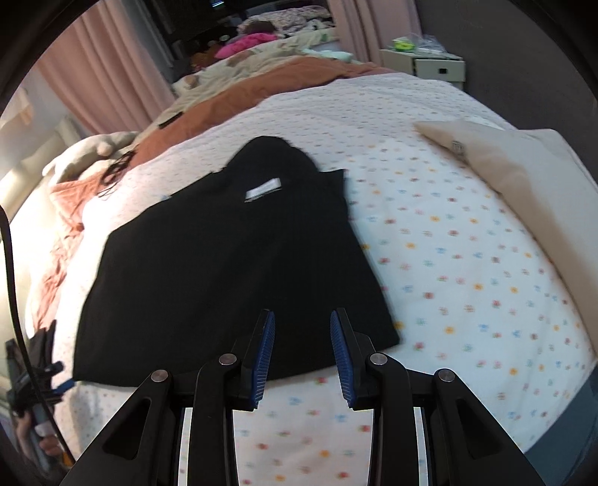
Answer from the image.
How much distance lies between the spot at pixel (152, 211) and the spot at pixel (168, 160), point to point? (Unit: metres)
The actual distance between the spot at pixel (152, 211) and the spot at pixel (168, 160) is close to 0.330 metres.

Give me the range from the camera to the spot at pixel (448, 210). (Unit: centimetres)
From where the picture was taken, the spot at pixel (448, 210) is about 21.3 centimetres away.

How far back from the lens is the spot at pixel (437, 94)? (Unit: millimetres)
The camera is separated from the spot at pixel (437, 94) by 388 millimetres.

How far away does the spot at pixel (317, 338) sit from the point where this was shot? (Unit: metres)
The distance between the lens and the spot at pixel (317, 338) is 0.172 metres.

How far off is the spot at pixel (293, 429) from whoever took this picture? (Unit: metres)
The spot at pixel (293, 429) appears at a camera distance of 0.150 metres.

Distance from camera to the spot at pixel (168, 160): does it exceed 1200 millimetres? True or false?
False

